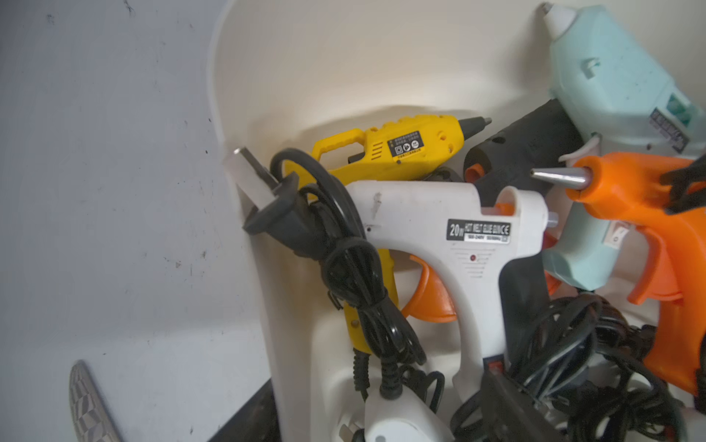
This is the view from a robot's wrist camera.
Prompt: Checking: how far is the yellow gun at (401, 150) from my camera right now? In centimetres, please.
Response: 11.8cm

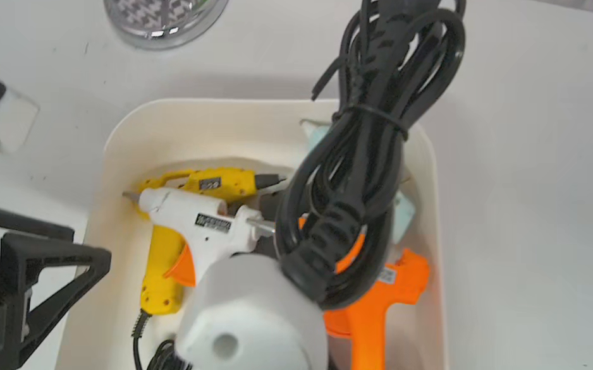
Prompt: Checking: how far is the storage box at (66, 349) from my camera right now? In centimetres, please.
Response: 29.5cm

